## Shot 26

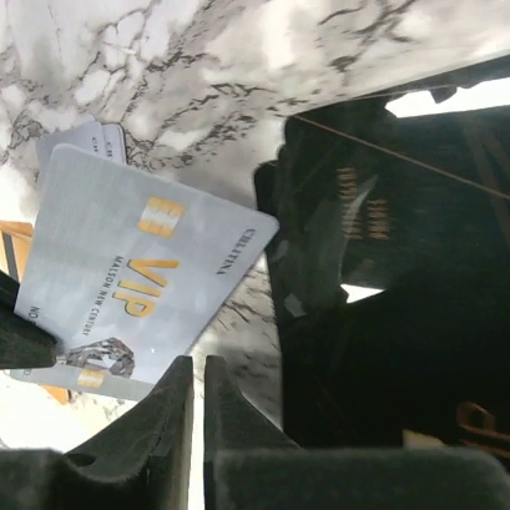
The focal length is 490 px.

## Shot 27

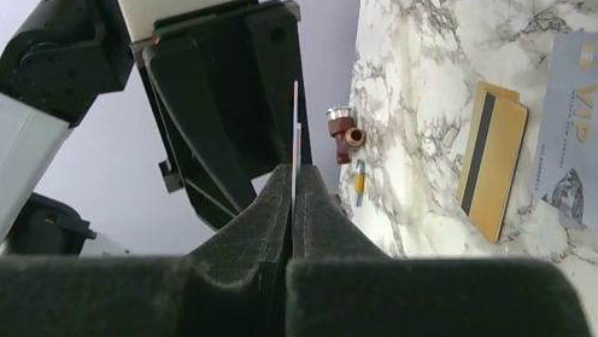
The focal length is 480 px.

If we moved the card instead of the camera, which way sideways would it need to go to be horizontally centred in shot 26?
right
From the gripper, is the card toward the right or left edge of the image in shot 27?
right
